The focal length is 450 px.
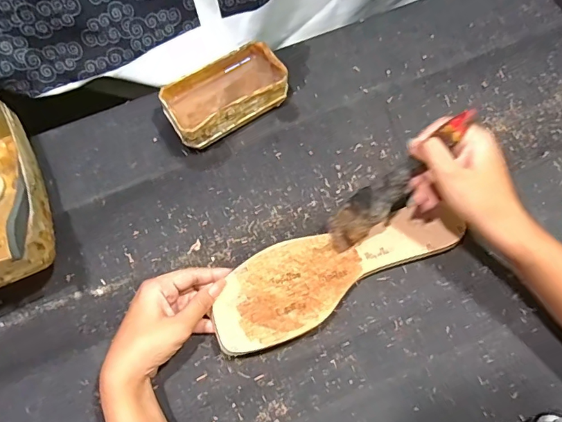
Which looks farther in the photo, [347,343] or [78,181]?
[78,181]

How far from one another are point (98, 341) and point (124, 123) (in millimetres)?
230

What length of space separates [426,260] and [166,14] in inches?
16.75

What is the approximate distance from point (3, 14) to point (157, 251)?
1.024 ft

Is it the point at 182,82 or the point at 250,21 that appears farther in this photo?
the point at 250,21

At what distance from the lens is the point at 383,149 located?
49.9cm

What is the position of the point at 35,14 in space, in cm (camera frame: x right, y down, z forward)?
(-27.5, -21.9, 49.3)

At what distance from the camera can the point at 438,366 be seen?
397mm

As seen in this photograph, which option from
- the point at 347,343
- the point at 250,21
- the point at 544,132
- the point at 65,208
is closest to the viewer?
the point at 347,343

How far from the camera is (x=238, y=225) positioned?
1.563 feet

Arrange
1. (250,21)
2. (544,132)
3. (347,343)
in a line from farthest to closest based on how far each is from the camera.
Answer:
(250,21) > (544,132) > (347,343)

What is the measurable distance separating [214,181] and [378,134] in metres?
0.186

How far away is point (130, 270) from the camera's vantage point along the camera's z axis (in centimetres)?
46.4

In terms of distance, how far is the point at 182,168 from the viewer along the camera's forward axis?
47.0cm

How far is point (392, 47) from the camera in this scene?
1.691ft

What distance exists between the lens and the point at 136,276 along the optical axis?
463 millimetres

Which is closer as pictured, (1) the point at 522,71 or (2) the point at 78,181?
(2) the point at 78,181

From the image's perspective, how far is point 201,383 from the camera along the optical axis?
39.1 centimetres

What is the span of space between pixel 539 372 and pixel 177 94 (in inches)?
16.68

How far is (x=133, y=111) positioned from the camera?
496mm

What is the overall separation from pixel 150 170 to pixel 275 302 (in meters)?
0.194

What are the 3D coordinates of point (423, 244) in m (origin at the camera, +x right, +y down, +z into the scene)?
(0.130, 0.030, 0.418)

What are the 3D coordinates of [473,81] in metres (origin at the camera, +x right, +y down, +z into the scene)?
(0.218, -0.147, 0.521)
